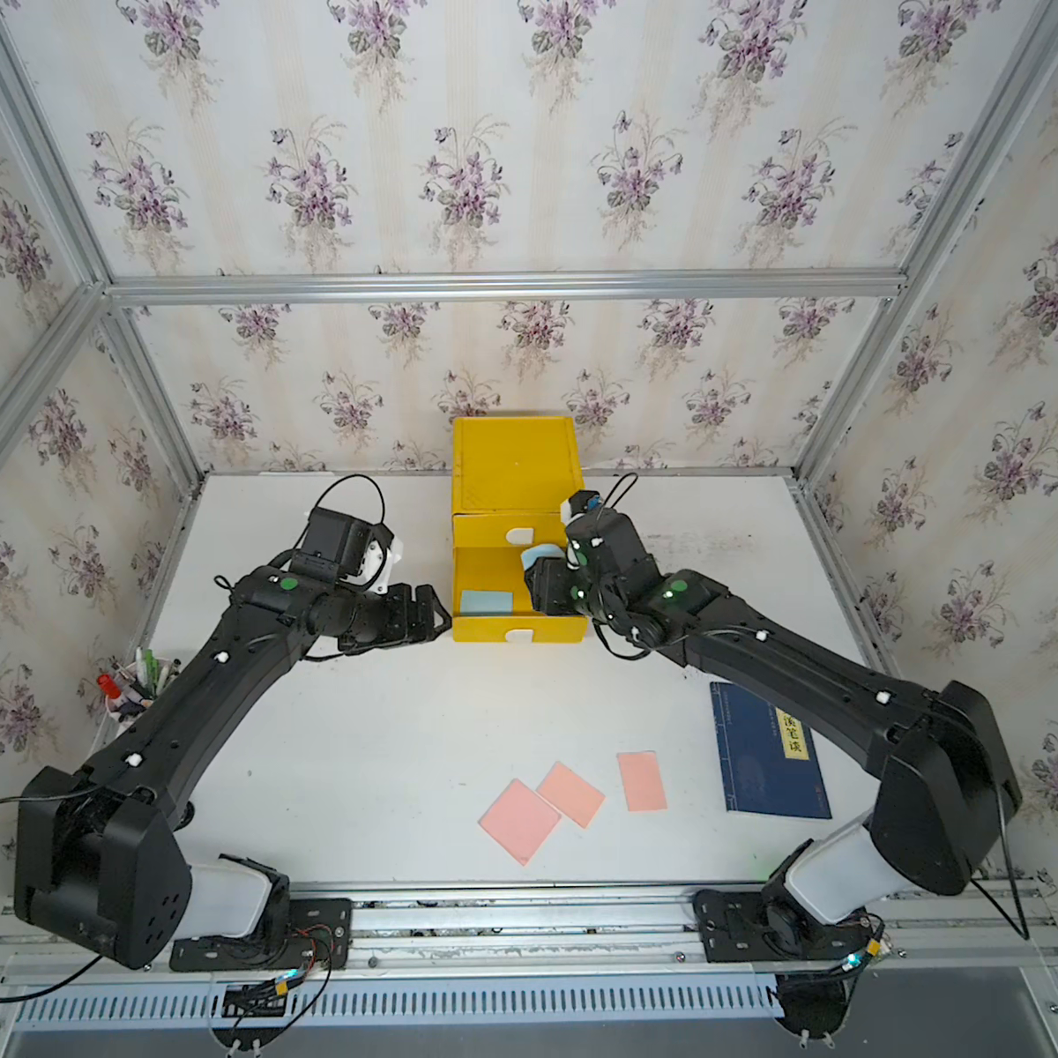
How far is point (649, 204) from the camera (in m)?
0.907
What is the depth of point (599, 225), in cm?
93.4
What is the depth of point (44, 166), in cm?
81.2
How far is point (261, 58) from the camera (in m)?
0.772
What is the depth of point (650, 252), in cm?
95.5
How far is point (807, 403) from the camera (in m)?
1.166
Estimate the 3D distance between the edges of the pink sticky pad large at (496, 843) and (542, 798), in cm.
8.1
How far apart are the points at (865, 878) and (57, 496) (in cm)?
103.8
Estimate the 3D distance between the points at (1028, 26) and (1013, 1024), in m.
1.137
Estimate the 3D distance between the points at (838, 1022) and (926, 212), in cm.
103.3
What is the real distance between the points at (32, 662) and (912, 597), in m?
1.281
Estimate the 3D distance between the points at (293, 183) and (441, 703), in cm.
75.0
